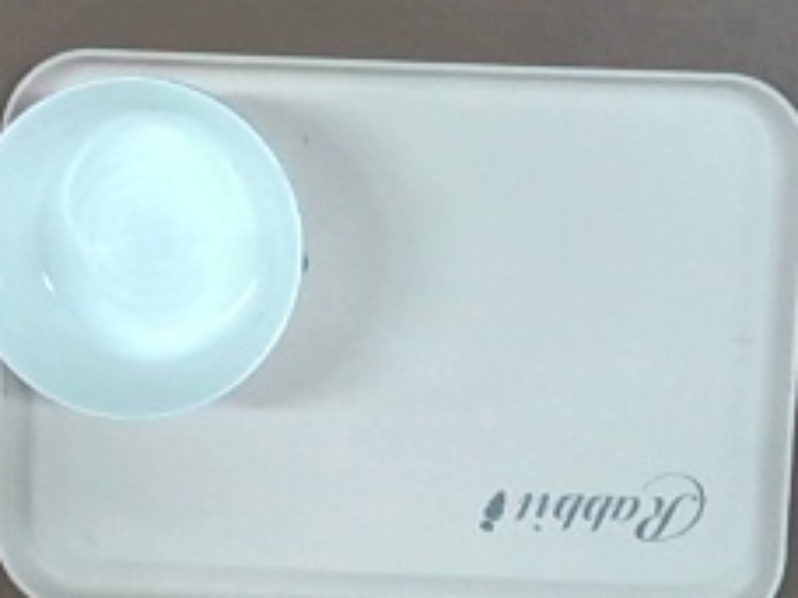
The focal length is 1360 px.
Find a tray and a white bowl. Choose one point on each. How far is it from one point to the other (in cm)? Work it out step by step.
Tray: pixel (519, 410), depth: about 52.5 cm
White bowl: pixel (131, 250), depth: about 50.7 cm
Gap across the image: about 16.1 cm
Depth gap = 52.5 - 50.7 = 1.8 cm
Straight-line distance = sqrt(gap across the image^2 + depth gap^2) = sqrt(16.1^2 + 1.8^2) = 16.2 cm
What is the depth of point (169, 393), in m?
0.494
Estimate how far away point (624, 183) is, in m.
0.517
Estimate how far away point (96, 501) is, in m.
0.531
